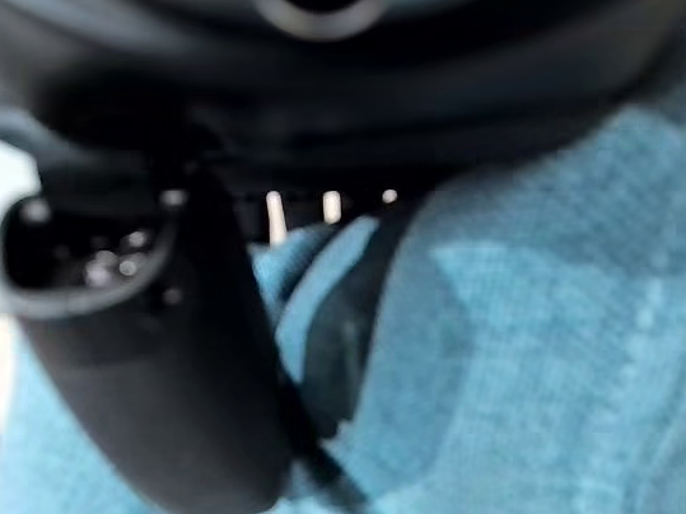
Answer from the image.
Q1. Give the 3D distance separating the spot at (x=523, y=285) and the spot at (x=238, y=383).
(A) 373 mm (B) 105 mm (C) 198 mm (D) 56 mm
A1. (D) 56 mm

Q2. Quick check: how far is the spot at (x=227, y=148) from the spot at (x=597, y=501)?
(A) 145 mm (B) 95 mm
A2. (B) 95 mm

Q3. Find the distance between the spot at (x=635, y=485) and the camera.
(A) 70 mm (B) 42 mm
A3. (A) 70 mm

